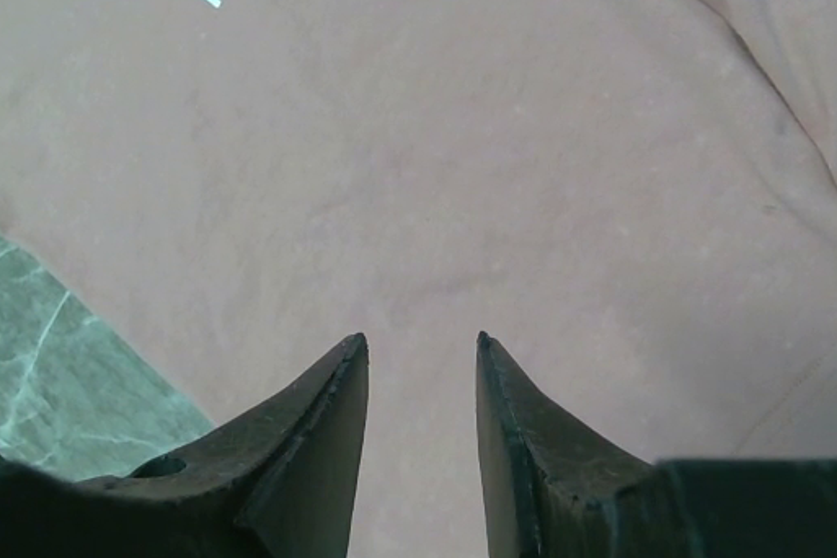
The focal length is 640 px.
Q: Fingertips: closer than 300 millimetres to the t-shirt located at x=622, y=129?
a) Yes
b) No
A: a)
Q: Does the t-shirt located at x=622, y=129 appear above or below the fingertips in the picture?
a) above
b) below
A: a)
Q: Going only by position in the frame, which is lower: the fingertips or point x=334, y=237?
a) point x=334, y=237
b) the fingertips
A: b)
